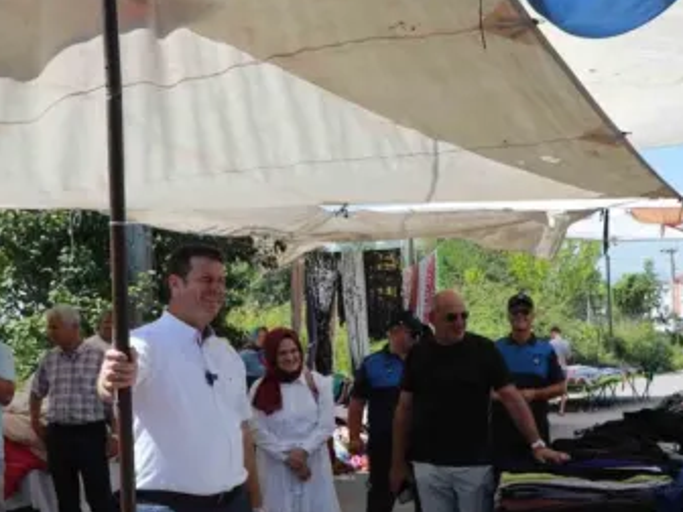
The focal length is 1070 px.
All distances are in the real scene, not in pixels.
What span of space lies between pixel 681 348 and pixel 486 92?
25.3 meters

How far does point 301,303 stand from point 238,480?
1125cm

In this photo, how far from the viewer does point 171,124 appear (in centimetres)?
487

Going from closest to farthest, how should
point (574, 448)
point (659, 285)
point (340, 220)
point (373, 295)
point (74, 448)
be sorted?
point (574, 448) → point (74, 448) → point (340, 220) → point (373, 295) → point (659, 285)

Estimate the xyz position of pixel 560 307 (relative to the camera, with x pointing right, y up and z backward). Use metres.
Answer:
(6.09, -1.44, -29.33)

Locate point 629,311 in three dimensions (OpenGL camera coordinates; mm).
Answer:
(8886, -1721, -32346)

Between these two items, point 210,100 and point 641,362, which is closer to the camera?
point 210,100

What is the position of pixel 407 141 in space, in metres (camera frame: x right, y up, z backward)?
(0.31, 0.54, -5.00)

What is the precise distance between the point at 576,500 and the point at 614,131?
1.83 meters

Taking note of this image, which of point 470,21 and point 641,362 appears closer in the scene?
point 470,21

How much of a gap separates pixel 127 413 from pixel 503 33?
7.06 feet

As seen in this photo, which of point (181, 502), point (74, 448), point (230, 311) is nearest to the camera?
point (181, 502)

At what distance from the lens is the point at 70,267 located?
53.8ft

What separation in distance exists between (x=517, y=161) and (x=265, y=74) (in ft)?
4.17

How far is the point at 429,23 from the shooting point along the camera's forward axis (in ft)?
14.0

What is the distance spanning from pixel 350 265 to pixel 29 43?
35.0 ft

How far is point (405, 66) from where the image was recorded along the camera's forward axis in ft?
14.7

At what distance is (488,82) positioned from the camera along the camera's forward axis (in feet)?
14.8

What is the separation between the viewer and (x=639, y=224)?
1731cm

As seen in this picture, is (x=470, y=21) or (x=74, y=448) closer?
(x=470, y=21)

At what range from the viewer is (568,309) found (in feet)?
97.3

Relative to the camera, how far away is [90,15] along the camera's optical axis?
14.1 ft

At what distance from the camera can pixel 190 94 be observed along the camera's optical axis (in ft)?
15.5
